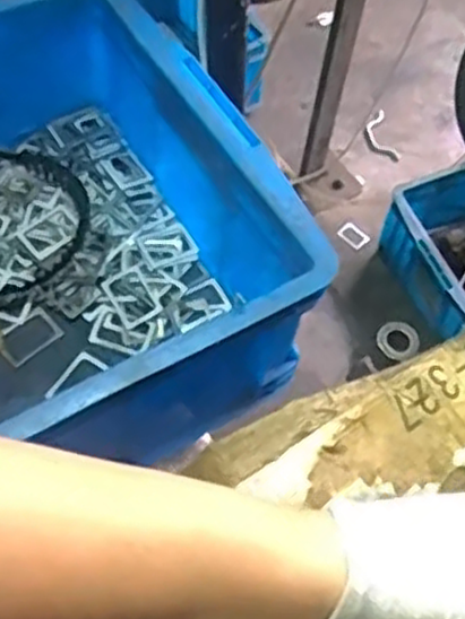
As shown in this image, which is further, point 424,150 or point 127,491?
point 424,150

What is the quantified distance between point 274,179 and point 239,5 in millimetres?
198

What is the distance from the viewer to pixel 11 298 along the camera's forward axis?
0.681 meters

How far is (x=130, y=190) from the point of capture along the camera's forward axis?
2.425 feet

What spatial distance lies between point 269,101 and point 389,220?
374 mm

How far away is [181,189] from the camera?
0.724m

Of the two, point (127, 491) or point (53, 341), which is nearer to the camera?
point (127, 491)

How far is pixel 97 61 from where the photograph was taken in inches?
28.56

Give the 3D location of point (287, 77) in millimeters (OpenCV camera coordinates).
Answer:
(107, -449, 1570)

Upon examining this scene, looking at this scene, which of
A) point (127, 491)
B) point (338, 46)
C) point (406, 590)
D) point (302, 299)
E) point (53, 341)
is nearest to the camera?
point (406, 590)

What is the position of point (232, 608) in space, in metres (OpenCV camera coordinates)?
(0.000, 0.094, 0.262)

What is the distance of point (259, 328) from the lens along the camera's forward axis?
20.96 inches

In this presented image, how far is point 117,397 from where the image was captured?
1.643 feet

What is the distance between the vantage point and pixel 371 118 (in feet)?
5.178

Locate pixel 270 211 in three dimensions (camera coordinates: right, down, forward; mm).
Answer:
(27, -68, 566)

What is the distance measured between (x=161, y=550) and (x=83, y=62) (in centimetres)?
55.5

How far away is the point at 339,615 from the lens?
0.841 feet

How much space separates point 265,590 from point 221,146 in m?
0.377

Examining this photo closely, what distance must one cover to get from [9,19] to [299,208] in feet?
0.949

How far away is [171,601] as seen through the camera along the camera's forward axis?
264mm

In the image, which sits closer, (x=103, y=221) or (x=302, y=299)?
(x=302, y=299)

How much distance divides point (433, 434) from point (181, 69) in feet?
1.201

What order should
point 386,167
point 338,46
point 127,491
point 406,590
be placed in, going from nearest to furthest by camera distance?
point 406,590 → point 127,491 → point 338,46 → point 386,167
